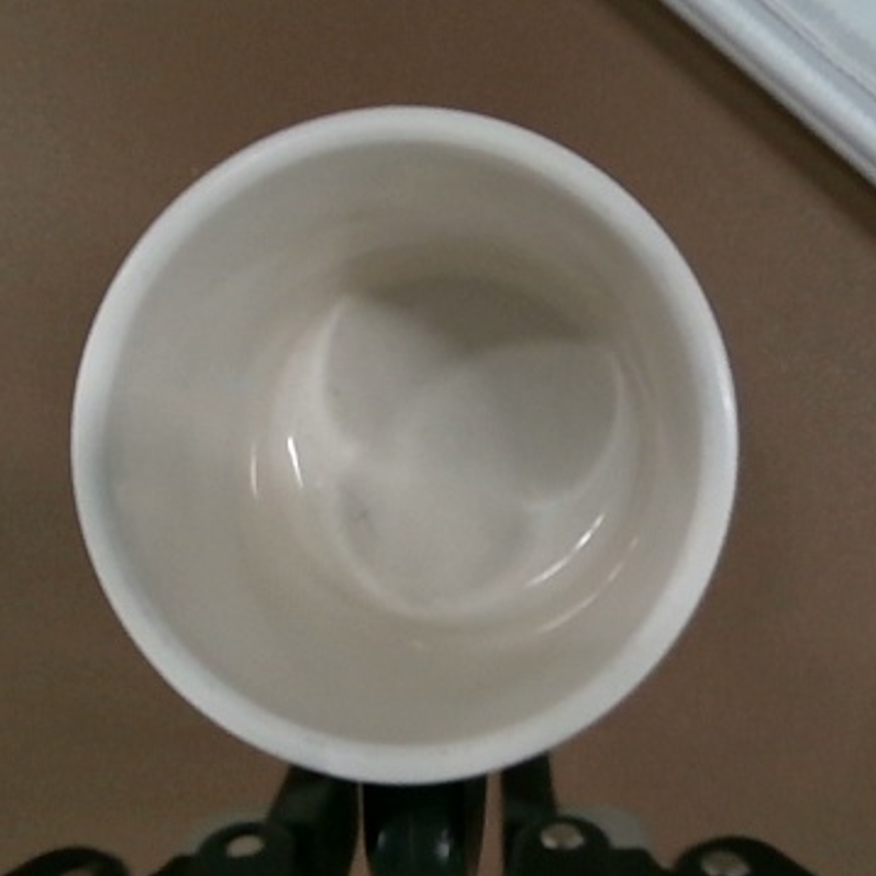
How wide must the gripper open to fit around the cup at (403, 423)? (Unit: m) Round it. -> It measures about 0.09 m.
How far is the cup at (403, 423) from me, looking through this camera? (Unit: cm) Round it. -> It's 21 cm away.
